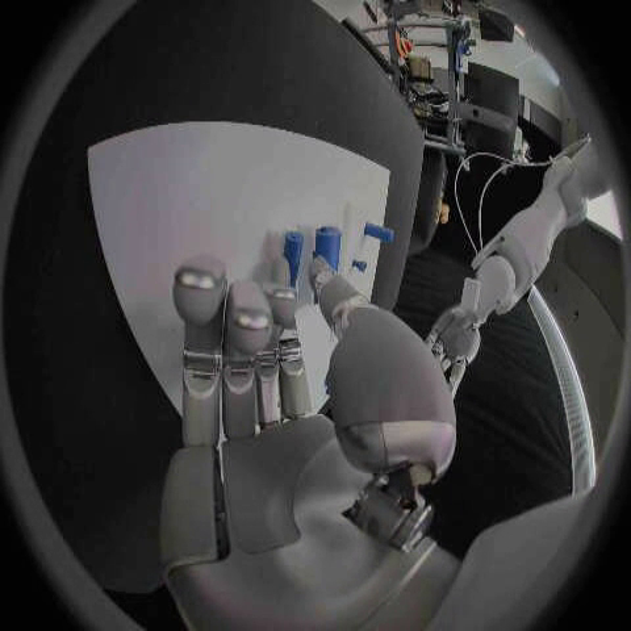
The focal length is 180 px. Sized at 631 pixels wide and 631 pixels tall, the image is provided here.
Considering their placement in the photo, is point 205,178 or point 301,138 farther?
point 301,138

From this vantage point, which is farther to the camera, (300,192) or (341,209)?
(341,209)

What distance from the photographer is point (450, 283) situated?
1.627 m

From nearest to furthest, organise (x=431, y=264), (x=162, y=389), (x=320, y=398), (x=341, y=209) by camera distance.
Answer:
(x=162, y=389), (x=341, y=209), (x=320, y=398), (x=431, y=264)

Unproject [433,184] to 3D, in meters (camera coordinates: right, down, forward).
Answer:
(0.852, -0.718, 0.913)

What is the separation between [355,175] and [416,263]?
7.009 feet

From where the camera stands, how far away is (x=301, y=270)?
0.169 m

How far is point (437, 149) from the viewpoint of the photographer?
71.2 centimetres

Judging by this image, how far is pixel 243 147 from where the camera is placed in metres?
0.088

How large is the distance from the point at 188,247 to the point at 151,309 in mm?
37

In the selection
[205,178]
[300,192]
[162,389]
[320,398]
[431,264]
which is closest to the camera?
[205,178]

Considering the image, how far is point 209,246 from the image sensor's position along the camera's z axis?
0.318ft

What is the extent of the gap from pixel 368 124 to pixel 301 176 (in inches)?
5.74

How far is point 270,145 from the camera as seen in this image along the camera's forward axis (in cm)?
10.0

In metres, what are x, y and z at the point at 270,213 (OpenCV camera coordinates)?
(-0.029, -0.061, 0.122)

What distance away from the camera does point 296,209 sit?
13.9 cm

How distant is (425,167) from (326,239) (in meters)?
1.285

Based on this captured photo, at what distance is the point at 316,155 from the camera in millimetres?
132

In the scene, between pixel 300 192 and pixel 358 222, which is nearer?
pixel 300 192

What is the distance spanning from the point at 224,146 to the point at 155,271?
7.0 centimetres

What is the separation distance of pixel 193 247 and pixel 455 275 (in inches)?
100.81

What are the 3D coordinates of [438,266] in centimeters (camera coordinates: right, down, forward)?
(165.1, -49.9, 187.5)

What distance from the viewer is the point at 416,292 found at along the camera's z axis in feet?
4.895
